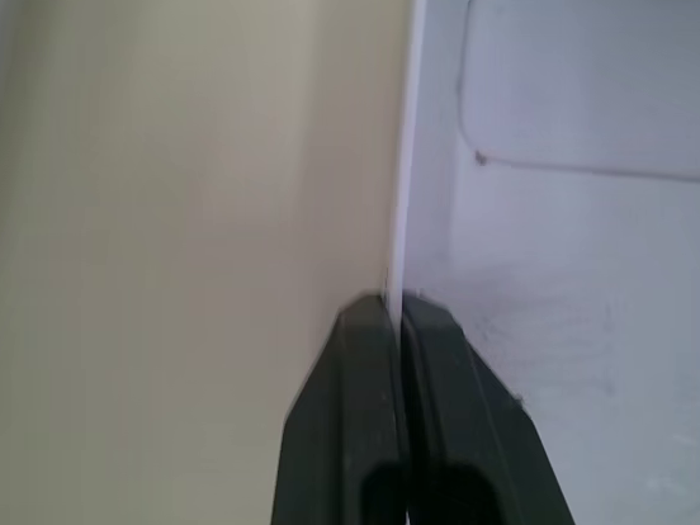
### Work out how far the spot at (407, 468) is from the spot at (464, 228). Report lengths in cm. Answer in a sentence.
The vector from the spot at (407, 468) to the spot at (464, 228) has a length of 5.9 cm.

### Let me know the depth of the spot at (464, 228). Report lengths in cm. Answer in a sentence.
Looking through the camera, the spot at (464, 228) is about 10.8 cm away.

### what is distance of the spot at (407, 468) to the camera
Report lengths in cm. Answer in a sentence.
The scene depth at the spot at (407, 468) is 6.2 cm.

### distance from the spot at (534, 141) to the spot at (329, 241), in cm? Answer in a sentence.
A string stretched from the spot at (534, 141) to the spot at (329, 241) would measure 5.2 cm.

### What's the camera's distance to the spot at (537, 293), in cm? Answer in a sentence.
By my estimate, the spot at (537, 293) is 10.7 cm from the camera.

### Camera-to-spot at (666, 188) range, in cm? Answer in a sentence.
Measured from the camera, the spot at (666, 188) is 11.4 cm away.

